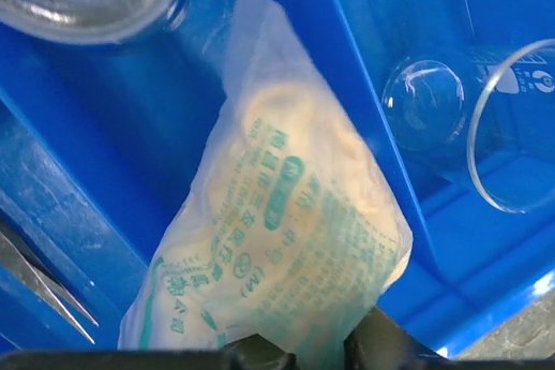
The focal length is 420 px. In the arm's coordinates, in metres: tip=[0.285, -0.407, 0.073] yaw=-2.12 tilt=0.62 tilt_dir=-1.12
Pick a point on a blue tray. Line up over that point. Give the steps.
Blue tray: pixel (92, 156)
Where the gripper would land: (286, 225)
Error right in the picture ≈ -0.068 m
Error up in the picture ≈ 0.046 m
Picture right, in the arm's axes = (cos(yaw), sin(yaw)) = (cos(-2.12), sin(-2.12)) = (-0.522, -0.853)
Picture up, in the arm's axes = (-sin(yaw), cos(yaw)) = (0.853, -0.522)
Move = error right × picture right + error up × picture up = -0.068 × (-0.522, -0.853) + 0.046 × (0.853, -0.522) = (0.075, 0.034) m
Target = tip + move = (0.285, -0.407) + (0.075, 0.034) = (0.360, -0.373) m
Length of the move = √(0.075² + 0.034²) = 0.082 m
Lined up before moving (within 0.02 m)? 0.082 ≥ 0.02, so no
